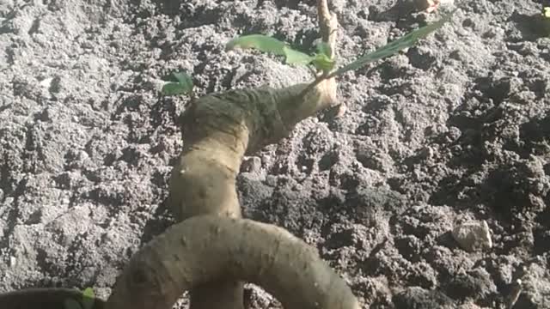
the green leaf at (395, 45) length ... 66 mm
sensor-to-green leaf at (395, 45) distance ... 546 mm
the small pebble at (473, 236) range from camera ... 616 mm
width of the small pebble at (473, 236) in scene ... 21 mm
